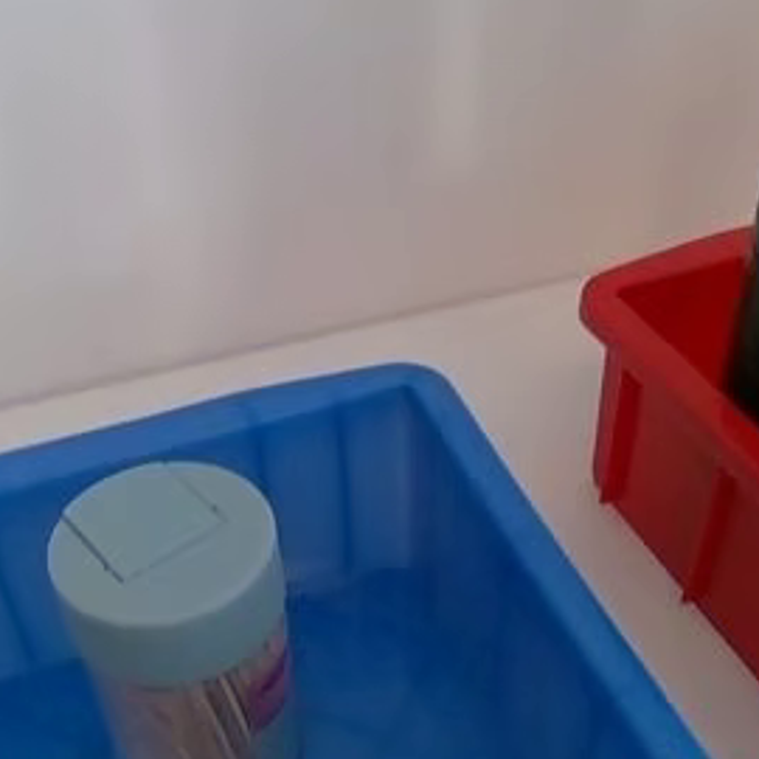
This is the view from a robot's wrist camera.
How much is the width of the pale blue lid near (167,563)?
4.5 centimeters
